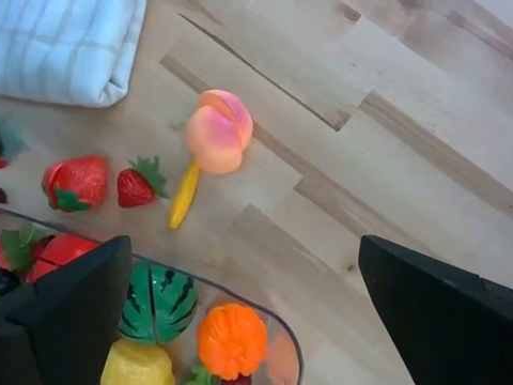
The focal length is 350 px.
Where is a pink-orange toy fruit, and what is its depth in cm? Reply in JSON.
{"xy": [220, 122], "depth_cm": 24.9}
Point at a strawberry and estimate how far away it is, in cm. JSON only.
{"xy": [142, 181], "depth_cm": 27.2}
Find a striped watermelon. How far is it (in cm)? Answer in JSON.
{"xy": [158, 311], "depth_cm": 22.6}
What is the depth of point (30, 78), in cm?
27.8
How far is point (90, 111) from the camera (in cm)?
30.3
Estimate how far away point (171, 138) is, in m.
0.294
